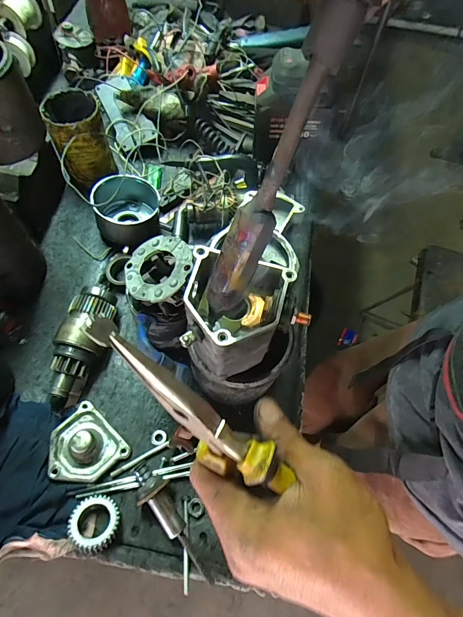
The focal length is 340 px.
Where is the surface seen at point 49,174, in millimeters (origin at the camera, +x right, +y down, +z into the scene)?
(-275, -203, 514)

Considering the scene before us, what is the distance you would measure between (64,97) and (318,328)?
1.17m

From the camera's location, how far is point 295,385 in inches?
17.91

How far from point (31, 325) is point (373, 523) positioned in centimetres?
43.2

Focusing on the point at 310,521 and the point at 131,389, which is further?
the point at 131,389

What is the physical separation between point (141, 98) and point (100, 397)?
0.46 m

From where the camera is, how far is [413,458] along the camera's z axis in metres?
0.36

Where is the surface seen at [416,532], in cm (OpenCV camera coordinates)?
(23.0, 27.8, 42.1)

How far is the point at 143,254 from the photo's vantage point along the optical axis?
362 millimetres

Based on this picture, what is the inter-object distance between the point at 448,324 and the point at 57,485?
1.619 ft

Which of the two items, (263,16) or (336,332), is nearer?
(263,16)

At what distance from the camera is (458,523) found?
1.130 ft

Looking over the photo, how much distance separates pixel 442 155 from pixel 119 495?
7.788 feet

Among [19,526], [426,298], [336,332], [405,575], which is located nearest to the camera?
[405,575]

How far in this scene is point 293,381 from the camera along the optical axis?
0.45 meters

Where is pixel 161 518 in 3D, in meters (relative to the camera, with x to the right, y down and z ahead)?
(-0.071, 0.211, 0.342)

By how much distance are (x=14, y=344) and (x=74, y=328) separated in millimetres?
98

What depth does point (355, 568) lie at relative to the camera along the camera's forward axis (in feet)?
0.57

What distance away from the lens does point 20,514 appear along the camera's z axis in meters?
0.34

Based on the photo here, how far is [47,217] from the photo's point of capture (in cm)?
51.7

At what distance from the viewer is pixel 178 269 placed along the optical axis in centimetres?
33.9

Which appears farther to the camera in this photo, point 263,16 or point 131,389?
point 263,16

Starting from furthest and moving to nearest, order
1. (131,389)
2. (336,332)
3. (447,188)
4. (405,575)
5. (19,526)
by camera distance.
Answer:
1. (447,188)
2. (336,332)
3. (131,389)
4. (19,526)
5. (405,575)
